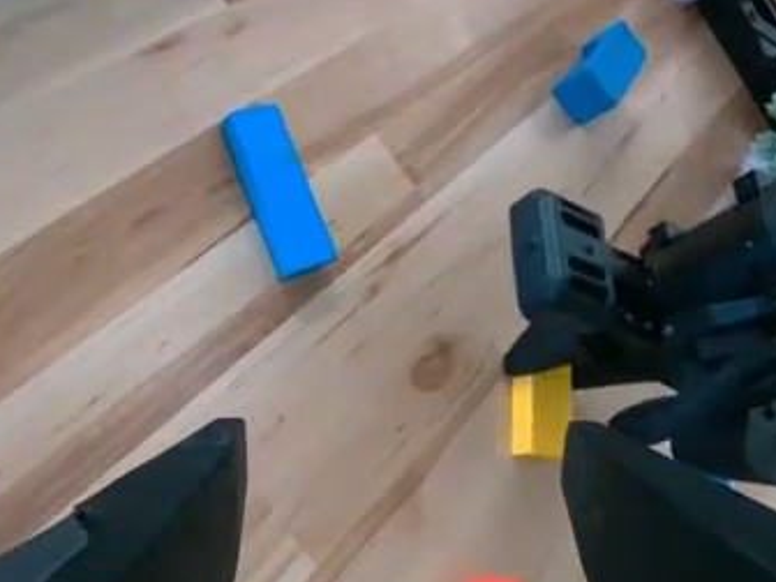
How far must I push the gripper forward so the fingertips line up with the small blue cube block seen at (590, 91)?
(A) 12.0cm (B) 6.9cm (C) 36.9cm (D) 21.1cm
C
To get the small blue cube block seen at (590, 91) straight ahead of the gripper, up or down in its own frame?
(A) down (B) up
B
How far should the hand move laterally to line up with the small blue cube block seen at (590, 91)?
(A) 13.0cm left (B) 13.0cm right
B
